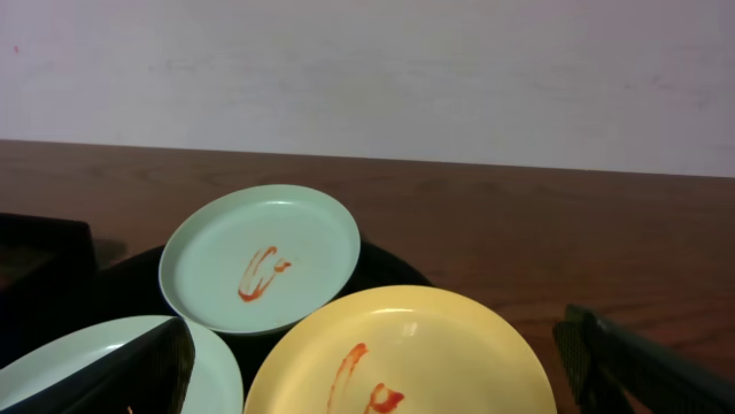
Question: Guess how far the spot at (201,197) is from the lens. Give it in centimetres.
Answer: around 51.2 centimetres

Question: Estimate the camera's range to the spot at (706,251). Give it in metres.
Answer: around 0.409 metres

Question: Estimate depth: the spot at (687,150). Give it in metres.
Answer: around 0.560 metres

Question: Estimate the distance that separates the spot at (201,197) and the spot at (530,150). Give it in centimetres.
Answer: around 49.7 centimetres

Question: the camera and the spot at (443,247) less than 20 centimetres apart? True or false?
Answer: false

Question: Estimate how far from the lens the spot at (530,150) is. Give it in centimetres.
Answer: around 58.6 centimetres

